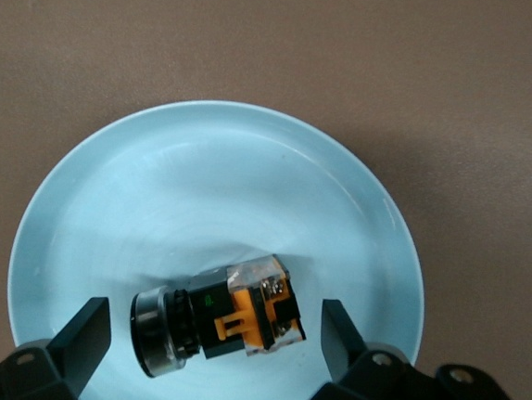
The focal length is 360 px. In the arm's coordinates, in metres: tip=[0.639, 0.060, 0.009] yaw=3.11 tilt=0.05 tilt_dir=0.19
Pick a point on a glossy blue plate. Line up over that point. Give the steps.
Glossy blue plate: at (217, 170)
Where the gripper would land: (215, 319)
Gap right in the picture ≈ 0.002 m
Gap up in the picture ≈ 0.067 m
Picture right, in the arm's axes = (cos(yaw), sin(yaw)) = (cos(3.11), sin(3.11)) = (-1.000, 0.032)
Picture up, in the arm's axes = (-sin(yaw), cos(yaw)) = (-0.032, -1.000)
Move = gap right × picture right + gap up × picture up = 0.002 × (-1.000, 0.032) + 0.067 × (-0.032, -1.000) = (-0.004, -0.067) m
New position = tip + move = (0.639, 0.060) + (-0.004, -0.067) = (0.635, -0.007) m
Distance to move = √((-0.004)² + (-0.067)²) = 0.067 m
Lined up to begin with (within 0.02 m)? 0.067 ≥ 0.02, so no
